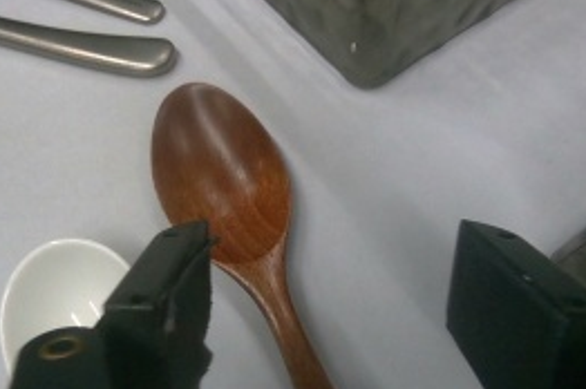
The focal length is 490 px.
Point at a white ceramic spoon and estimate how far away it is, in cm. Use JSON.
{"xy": [68, 273], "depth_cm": 14.0}
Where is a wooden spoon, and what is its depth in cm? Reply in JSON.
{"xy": [220, 173], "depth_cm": 15.0}
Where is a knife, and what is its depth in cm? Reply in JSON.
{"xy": [135, 57], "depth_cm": 18.9}
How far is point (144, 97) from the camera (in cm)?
18.6
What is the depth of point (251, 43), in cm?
19.5
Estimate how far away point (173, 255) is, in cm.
8.4
